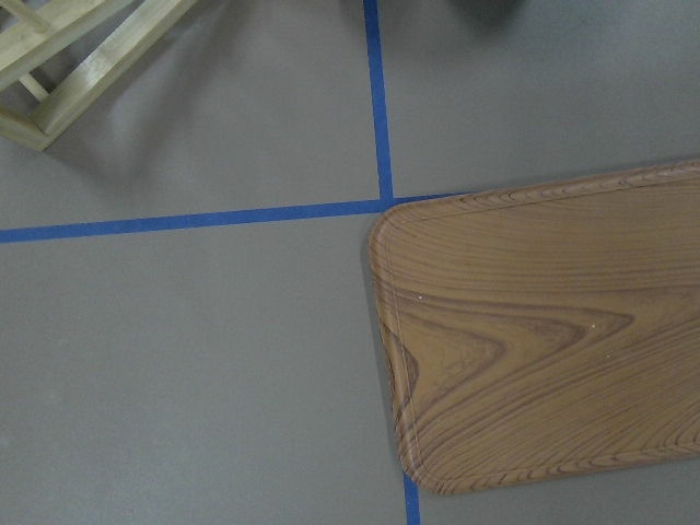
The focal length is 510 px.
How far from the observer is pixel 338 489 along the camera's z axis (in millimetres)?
381

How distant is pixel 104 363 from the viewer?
0.383 metres

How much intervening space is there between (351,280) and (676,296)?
23.7 centimetres

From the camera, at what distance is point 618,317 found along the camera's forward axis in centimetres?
37.0

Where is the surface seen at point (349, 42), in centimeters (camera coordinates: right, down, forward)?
(-0.1, -16.8, 38.3)

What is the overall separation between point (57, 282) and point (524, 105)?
1.234ft

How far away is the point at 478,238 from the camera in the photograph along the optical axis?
37.0 cm

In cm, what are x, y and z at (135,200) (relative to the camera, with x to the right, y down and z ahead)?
(-16.2, -4.9, 38.3)

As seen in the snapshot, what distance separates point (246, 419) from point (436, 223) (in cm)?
20.3

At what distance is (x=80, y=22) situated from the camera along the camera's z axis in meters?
0.309

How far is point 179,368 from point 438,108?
27.5 centimetres

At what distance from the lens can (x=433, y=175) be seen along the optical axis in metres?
0.383

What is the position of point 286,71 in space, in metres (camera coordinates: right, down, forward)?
(-0.049, -0.146, 0.383)

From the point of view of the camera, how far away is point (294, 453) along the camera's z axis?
38.2cm

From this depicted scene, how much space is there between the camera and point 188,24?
383 mm

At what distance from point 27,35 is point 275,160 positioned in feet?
0.551

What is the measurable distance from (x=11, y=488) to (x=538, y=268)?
16.86 inches

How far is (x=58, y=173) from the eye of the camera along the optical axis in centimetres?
38.3
